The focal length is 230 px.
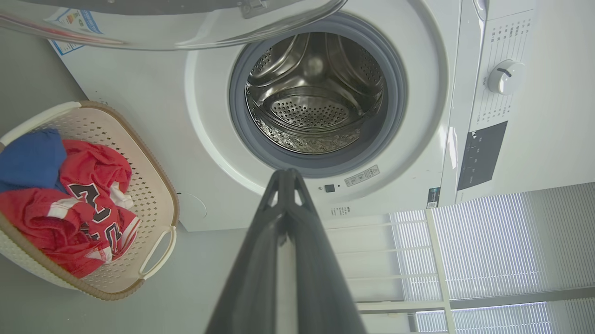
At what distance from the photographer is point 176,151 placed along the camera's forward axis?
0.522 m

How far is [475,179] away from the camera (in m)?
0.507

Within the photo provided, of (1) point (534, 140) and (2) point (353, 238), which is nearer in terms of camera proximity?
(1) point (534, 140)

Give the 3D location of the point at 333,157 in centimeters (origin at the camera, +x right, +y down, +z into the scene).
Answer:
(9.1, -0.8, 54.7)

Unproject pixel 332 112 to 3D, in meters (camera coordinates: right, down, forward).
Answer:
(0.130, -0.171, 0.813)

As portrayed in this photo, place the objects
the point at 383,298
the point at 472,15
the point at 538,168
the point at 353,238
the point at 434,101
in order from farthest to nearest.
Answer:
the point at 353,238
the point at 383,298
the point at 538,168
the point at 434,101
the point at 472,15

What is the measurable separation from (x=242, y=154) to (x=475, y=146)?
0.498 metres

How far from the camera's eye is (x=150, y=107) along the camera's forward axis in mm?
461

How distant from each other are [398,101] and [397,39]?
0.361ft

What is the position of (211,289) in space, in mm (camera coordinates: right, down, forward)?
(-302, 463, 807)

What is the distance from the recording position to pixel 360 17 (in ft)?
1.179

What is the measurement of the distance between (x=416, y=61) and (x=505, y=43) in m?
0.141

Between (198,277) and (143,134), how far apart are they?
0.519 m

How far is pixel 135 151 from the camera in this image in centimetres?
45.4

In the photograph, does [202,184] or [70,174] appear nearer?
[70,174]

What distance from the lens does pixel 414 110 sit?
0.433 m

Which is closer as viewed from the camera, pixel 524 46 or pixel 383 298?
pixel 524 46

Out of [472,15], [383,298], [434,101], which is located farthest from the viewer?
[383,298]

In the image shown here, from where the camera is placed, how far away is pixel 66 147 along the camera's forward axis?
0.395m

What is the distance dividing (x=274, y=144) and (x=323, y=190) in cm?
16.6

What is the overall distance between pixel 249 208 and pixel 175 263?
303 millimetres

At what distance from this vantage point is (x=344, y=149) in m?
0.539

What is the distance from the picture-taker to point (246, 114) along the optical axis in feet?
1.620
